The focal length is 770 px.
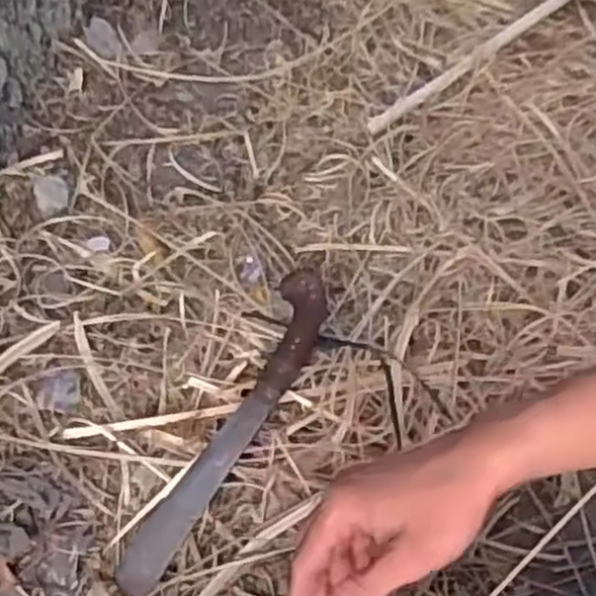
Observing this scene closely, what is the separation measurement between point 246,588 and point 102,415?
256 mm

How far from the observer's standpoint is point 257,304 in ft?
3.109

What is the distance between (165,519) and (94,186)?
500 mm

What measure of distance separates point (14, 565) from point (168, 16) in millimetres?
916

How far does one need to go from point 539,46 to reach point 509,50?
0.202 feet

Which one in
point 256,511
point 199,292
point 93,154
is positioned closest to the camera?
point 256,511

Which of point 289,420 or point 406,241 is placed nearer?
point 289,420

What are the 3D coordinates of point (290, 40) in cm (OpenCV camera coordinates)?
(-1.9, -38.9, 129.2)

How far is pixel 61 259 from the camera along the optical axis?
102.0 centimetres

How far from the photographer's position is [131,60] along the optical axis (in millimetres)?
1240

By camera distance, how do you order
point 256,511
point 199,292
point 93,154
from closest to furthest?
point 256,511
point 199,292
point 93,154

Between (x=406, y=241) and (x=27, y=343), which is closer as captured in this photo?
(x=27, y=343)

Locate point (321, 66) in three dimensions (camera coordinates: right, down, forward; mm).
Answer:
(30, -340, 1258)

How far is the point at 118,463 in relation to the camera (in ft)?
2.684

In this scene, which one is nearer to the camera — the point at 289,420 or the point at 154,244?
the point at 289,420

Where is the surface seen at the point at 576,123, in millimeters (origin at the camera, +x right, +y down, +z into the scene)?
(380, -231, 1168)

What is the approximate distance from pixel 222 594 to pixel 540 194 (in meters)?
0.678

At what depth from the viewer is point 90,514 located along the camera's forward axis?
792mm

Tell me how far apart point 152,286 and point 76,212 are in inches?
6.83

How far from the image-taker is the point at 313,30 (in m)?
1.311

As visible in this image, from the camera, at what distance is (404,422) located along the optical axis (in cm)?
87.6

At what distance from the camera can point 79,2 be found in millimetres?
1286

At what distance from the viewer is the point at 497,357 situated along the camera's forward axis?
3.058 feet
